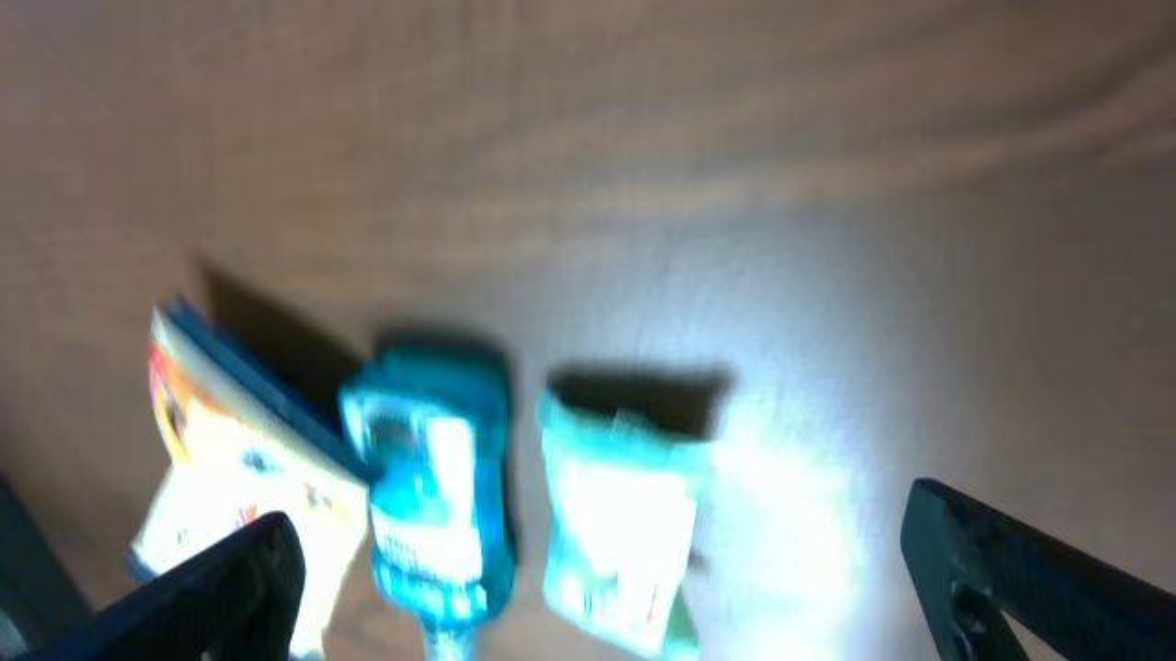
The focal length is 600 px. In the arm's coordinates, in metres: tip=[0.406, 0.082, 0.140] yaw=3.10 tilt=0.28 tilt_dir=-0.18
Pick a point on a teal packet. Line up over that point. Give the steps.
Teal packet: at (631, 470)
Where the gripper would land: (694, 275)
Offset right in the image: about -0.015 m
Offset up in the image: about -0.073 m
Image right, in the arm's axes = (cos(yaw), sin(yaw)) = (cos(3.10), sin(3.10)) = (-0.999, 0.042)
Image up, in the arm's axes = (-sin(yaw), cos(yaw)) = (-0.042, -0.999)
Move = offset right * image right + offset up * image up = -0.015 * (-0.999, 0.042) + (-0.073) * (-0.042, -0.999) = (0.018, 0.072) m
Goal = tip + move = (0.406, 0.082) + (0.018, 0.072) = (0.424, 0.154) m
Length of the move = sqrt(0.018^2 + 0.072^2) = 0.074 m
Lined up to begin with (within 0.02 m)? 0.074 >= 0.02, so no
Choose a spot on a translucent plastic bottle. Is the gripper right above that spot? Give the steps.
Translucent plastic bottle: at (423, 403)
Where the gripper would land: (694, 275)
Offset right in the image: about -0.106 m
Offset up in the image: about -0.057 m
Image right, in the arm's axes = (cos(yaw), sin(yaw)) = (cos(3.10), sin(3.10)) = (-0.999, 0.042)
Image up, in the arm's axes = (-sin(yaw), cos(yaw)) = (-0.042, -0.999)
Move = offset right * image right + offset up * image up = -0.106 * (-0.999, 0.042) + (-0.057) * (-0.042, -0.999) = (0.108, 0.052) m
Goal = tip + move = (0.406, 0.082) + (0.108, 0.052) = (0.514, 0.134) m
Length of the move = sqrt(0.108^2 + 0.052^2) = 0.120 m
Lined up (within 0.02 m)? 0.120 >= 0.02, so no
